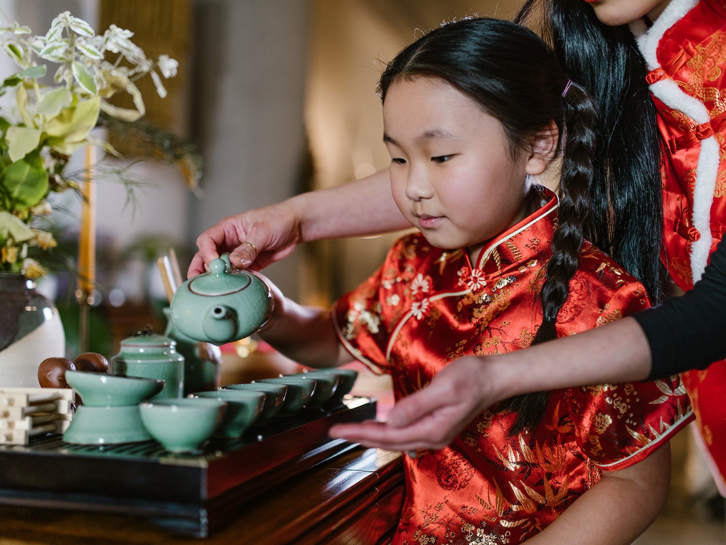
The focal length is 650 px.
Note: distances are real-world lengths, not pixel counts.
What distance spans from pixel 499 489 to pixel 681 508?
8.15ft

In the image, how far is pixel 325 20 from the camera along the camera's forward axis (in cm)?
453

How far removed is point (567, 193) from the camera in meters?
1.02

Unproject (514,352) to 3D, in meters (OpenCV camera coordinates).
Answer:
(0.15, 0.08, 0.66)

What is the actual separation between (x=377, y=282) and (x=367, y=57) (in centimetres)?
395

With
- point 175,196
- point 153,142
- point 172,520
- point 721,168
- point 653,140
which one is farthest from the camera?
point 175,196

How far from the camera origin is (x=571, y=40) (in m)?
1.09

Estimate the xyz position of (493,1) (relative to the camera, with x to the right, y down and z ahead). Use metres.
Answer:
(0.88, -1.82, 4.41)

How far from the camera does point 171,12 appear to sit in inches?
137

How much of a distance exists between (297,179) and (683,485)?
2.93m

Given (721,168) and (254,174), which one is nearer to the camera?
(721,168)

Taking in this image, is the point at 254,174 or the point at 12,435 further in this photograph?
the point at 254,174

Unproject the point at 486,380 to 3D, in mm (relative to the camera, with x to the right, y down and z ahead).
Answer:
(120, 105, 640)

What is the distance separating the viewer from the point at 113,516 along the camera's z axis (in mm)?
655

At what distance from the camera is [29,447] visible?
707 mm

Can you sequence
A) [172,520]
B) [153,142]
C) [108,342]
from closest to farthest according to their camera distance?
[172,520] < [153,142] < [108,342]

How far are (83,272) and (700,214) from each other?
1265 millimetres

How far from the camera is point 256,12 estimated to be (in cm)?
425

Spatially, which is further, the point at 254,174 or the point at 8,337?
the point at 254,174

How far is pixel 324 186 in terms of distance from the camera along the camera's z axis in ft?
15.5

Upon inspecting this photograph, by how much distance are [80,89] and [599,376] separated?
38.8 inches

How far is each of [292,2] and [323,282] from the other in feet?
6.32

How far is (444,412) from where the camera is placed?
62 centimetres
